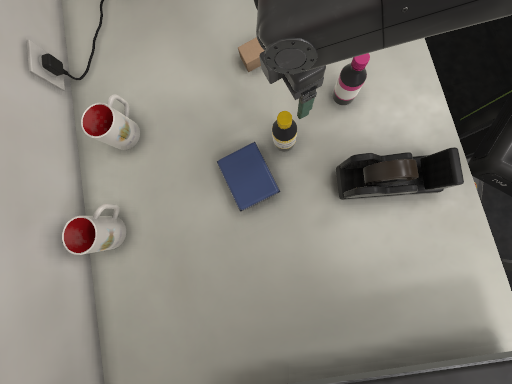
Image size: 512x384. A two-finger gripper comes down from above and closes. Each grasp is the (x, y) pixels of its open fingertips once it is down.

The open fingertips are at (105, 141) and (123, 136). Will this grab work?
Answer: No

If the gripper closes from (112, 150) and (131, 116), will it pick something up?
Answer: No

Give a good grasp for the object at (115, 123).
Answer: [[98, 142], [117, 108]]

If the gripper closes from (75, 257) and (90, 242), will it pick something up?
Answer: No

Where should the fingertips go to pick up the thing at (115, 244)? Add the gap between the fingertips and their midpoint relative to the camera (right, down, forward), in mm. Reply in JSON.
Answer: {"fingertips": [[90, 214], [97, 253]], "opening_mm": 90, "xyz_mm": [-362, 93, 521]}

